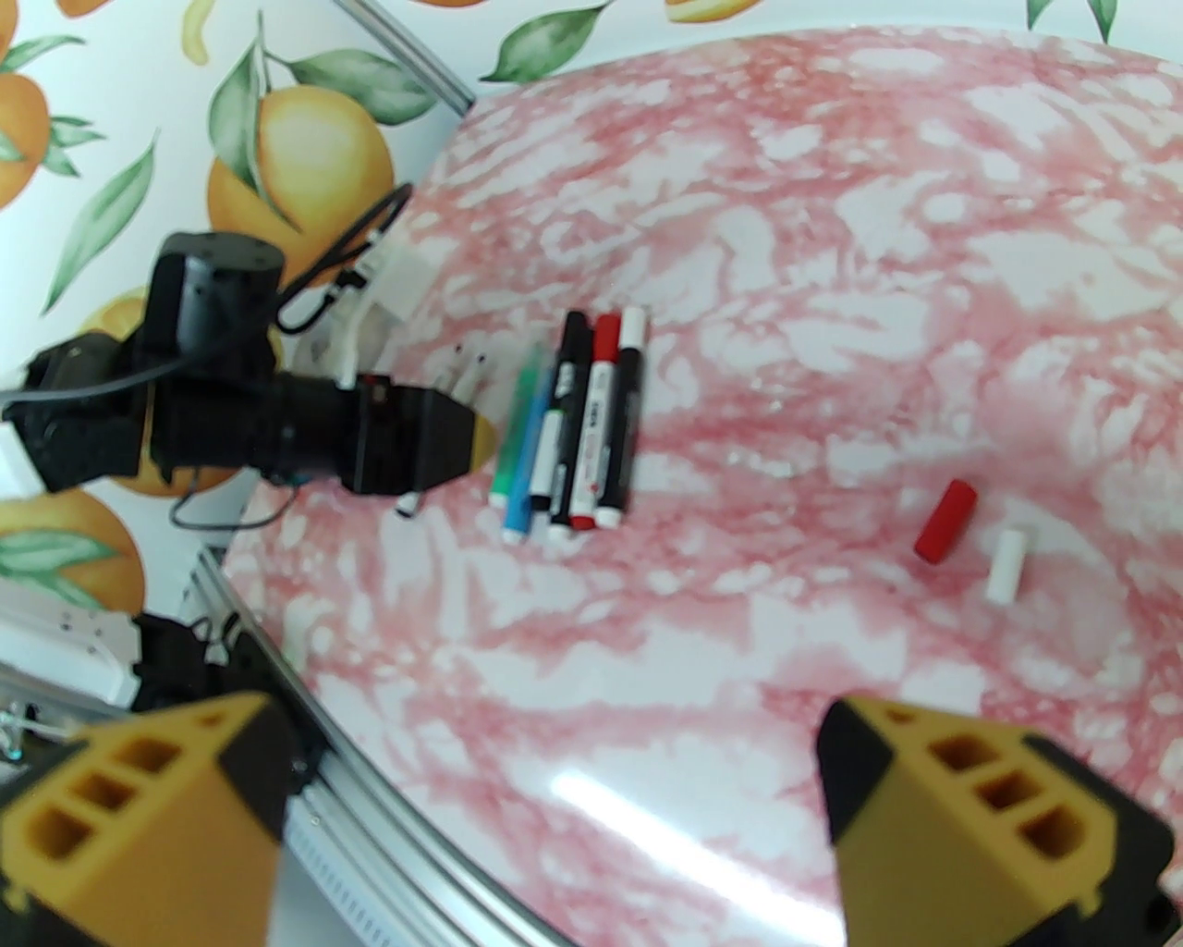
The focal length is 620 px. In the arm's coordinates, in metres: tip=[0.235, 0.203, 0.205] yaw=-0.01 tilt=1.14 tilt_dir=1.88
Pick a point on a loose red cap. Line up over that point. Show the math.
Loose red cap: pixel (945, 522)
Spot straight below the gripper: (820, 754)
Gap right in the image: about 0.076 m
Gap up in the image: about 0.087 m
Image right, in the arm's axes = (cos(yaw), sin(yaw)) = (cos(-0.01), sin(-0.01)) = (1.000, -0.010)
Image up, in the arm's axes = (-sin(yaw), cos(yaw)) = (0.010, 1.000)
Move = gap right * image right + gap up * image up = 0.076 * (1.000, -0.010) + 0.087 * (0.010, 1.000) = (0.077, 0.086) m
Goal = tip + move = (0.235, 0.203) + (0.077, 0.086) = (0.312, 0.289) m
Length of the move = sqrt(0.077^2 + 0.086^2) = 0.115 m
Lined up before the move (within 0.02 m)? 0.115 >= 0.02, so no
